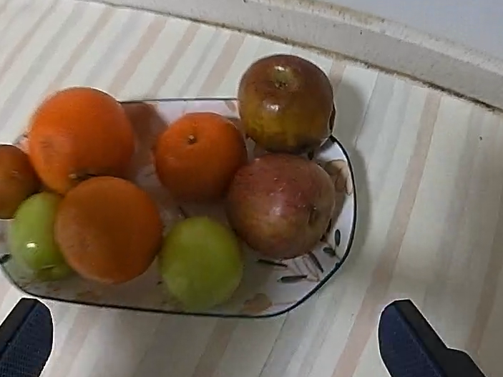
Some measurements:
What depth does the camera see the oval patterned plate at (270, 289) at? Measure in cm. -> 27.6 cm.
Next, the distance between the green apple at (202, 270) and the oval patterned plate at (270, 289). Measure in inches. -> The distance is about 2.3 in.
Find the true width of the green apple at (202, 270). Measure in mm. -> It's about 47 mm across.
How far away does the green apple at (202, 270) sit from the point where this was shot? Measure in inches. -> Its depth is about 9.6 in.
